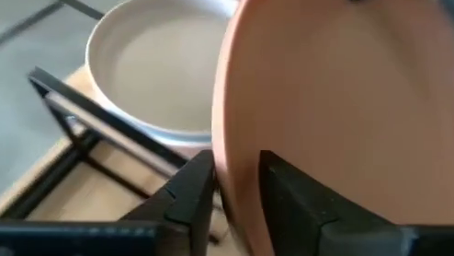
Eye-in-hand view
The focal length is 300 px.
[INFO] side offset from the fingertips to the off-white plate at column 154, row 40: left 7.4 centimetres
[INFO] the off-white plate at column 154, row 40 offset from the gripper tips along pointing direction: 23.0 centimetres
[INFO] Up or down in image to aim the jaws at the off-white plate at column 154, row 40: up
